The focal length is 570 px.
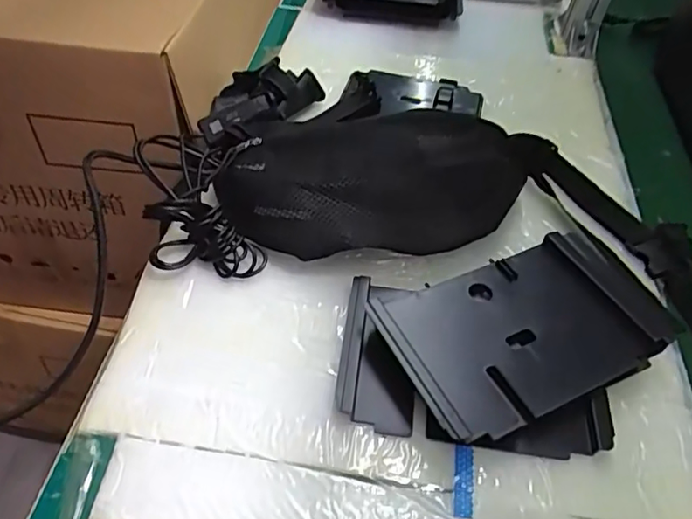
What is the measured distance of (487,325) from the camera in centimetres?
41.8

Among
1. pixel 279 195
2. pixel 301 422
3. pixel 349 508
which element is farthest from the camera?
pixel 279 195

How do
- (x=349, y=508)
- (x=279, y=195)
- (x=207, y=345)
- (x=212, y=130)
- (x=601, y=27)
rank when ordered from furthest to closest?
(x=601, y=27) → (x=212, y=130) → (x=279, y=195) → (x=207, y=345) → (x=349, y=508)

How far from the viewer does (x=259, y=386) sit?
0.403 m

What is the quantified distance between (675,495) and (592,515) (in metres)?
0.059

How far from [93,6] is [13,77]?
0.174 m

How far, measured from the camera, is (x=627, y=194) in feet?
1.802

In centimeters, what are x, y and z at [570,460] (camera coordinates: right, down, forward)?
(15.0, 13.3, 37.7)

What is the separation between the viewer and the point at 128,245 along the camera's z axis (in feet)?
2.238

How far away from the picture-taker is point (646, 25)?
750mm

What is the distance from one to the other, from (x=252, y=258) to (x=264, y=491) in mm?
194

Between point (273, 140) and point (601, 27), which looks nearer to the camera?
point (273, 140)

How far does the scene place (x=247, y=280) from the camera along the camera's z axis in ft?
1.531

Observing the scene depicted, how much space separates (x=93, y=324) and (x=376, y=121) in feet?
0.877

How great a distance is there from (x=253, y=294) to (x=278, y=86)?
0.836 ft

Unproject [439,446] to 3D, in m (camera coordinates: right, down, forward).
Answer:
(0.063, 0.125, 0.381)

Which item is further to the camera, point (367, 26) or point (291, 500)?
point (367, 26)

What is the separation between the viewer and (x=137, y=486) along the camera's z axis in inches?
14.02

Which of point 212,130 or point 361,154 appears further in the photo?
point 212,130

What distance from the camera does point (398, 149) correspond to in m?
0.463

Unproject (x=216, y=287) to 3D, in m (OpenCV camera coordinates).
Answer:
(-0.106, 0.023, 0.463)

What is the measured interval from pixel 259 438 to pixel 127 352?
4.96 inches

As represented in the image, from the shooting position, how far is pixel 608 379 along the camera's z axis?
394mm
